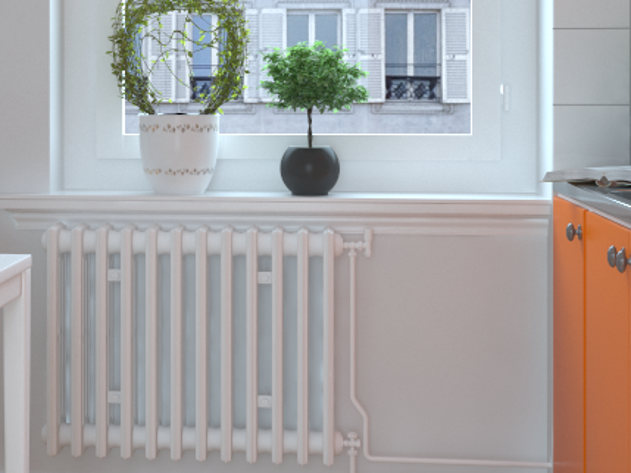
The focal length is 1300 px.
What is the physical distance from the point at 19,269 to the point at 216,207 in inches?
43.6

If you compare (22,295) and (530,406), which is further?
(530,406)

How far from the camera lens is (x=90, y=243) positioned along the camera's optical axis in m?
3.32

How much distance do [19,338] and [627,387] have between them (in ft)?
3.64

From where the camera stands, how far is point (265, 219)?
3.38 meters

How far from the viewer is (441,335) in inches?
135

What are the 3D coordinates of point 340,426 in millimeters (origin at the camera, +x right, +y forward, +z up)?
(60, 3455, -486)

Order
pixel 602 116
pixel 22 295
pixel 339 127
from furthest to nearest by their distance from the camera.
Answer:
pixel 339 127
pixel 602 116
pixel 22 295

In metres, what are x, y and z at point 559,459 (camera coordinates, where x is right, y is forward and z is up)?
(0.57, 3.26, -0.52)

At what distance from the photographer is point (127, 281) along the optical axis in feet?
10.8

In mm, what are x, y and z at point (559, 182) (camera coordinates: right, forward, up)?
(577, 3188, 132)

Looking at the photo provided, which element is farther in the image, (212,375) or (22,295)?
(212,375)

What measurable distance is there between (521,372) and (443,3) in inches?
38.6

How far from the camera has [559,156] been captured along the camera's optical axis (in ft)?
10.8

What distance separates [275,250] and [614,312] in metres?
0.95

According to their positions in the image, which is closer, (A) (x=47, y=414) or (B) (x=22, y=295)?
(B) (x=22, y=295)

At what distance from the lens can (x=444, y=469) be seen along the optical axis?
11.4 ft

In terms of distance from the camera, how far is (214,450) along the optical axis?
3.38 meters

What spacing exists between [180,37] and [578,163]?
1.10 meters

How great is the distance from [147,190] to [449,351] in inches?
35.5

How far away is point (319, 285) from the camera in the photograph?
135 inches

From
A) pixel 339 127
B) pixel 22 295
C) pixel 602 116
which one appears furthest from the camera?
pixel 339 127

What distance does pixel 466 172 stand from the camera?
356cm
